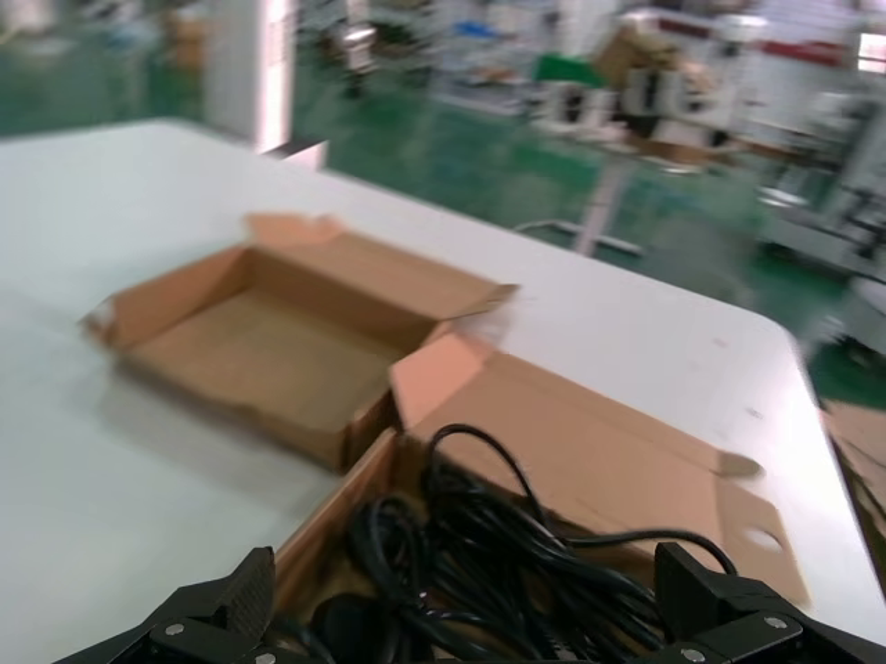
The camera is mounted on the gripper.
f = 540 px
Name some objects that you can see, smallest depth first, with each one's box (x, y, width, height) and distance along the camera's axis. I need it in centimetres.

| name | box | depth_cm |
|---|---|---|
| black cable | [349, 425, 387, 239] | 35.0 |
| open brown cardboard box | [277, 333, 530, 284] | 44.1 |
| open brown cardboard box | [87, 214, 427, 256] | 55.1 |
| open brown cardboard box | [591, 26, 91, 64] | 162.2 |

